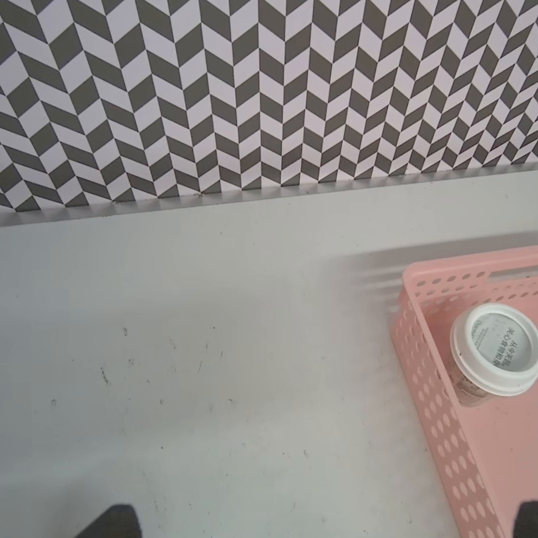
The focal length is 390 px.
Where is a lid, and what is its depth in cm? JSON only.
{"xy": [497, 339], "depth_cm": 32.1}
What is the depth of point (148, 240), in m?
0.422
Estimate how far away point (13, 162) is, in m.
0.401
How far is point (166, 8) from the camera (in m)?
0.332
